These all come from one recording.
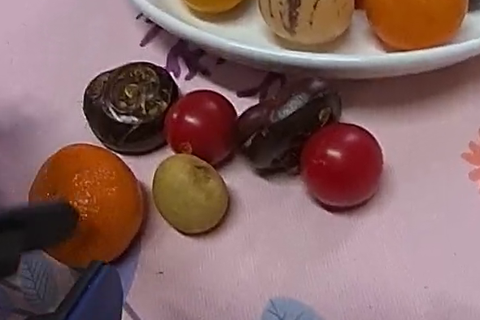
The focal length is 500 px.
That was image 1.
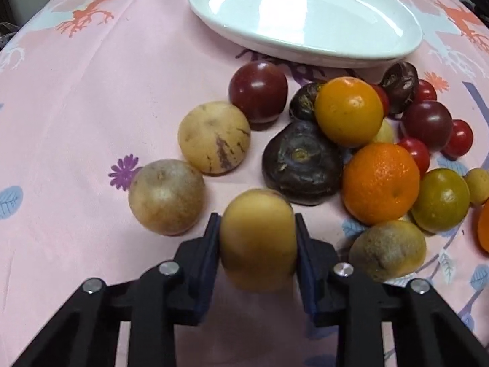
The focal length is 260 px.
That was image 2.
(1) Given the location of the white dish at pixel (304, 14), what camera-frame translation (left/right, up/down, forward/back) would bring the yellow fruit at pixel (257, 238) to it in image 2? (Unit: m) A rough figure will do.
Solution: Right by 0.05 meters, up by 0.19 meters, forward by 0.16 meters.
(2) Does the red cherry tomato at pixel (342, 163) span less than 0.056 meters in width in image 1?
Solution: Yes.
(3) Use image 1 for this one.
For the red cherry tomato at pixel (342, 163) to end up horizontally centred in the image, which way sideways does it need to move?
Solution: Left.
